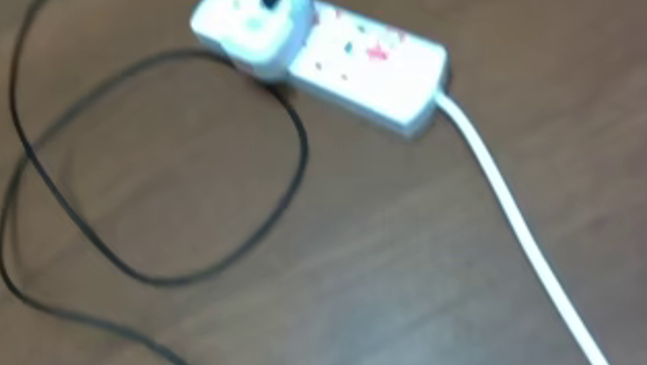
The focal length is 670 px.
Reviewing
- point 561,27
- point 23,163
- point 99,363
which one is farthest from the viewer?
point 23,163

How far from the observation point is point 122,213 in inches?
19.65

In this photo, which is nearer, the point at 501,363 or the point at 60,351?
the point at 501,363

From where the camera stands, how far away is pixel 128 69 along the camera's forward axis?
560 mm

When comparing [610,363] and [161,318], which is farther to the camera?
[161,318]

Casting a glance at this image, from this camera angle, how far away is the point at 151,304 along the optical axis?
0.46 m

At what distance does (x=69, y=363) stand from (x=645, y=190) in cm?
38.8

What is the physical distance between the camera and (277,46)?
18.44 inches

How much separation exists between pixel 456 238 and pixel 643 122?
132 millimetres

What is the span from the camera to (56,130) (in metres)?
0.55

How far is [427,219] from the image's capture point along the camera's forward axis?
444 mm

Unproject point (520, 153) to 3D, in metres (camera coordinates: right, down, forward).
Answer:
(0.122, -0.018, 0.450)

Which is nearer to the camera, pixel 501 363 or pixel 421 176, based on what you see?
pixel 501 363

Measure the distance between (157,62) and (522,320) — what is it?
34.5 cm

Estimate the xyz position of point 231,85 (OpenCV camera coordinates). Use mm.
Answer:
(-74, -77, 526)

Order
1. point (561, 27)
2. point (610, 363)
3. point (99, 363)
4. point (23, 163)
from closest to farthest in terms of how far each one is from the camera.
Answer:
point (610, 363) → point (99, 363) → point (561, 27) → point (23, 163)

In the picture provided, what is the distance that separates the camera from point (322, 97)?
0.50 meters

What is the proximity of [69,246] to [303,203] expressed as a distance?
188mm

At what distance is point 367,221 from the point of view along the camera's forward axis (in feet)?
1.49

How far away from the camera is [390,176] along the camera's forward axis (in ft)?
1.52

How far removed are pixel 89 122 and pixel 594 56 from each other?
0.38m

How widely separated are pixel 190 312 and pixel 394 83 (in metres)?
0.21

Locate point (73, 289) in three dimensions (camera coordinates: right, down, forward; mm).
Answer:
(-188, 81, 480)
